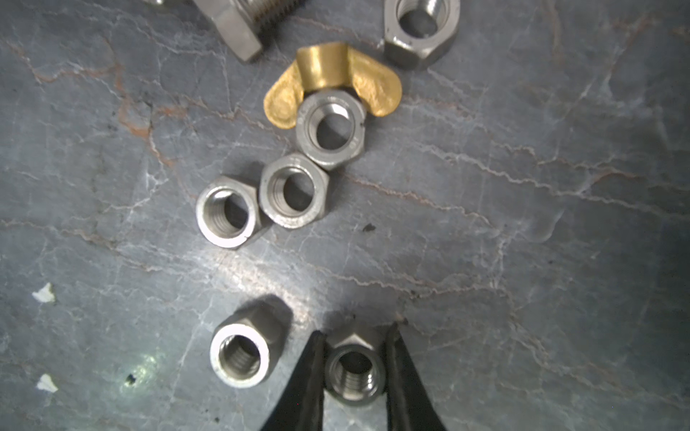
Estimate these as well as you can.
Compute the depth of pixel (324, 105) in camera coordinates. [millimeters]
84 mm
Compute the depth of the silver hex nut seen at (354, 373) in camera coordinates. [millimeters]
97 mm
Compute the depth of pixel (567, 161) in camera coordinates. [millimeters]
88 mm
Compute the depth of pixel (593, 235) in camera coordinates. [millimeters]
89 mm
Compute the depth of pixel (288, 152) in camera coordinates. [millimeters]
97 mm
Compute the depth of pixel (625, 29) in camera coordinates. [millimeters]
84 mm
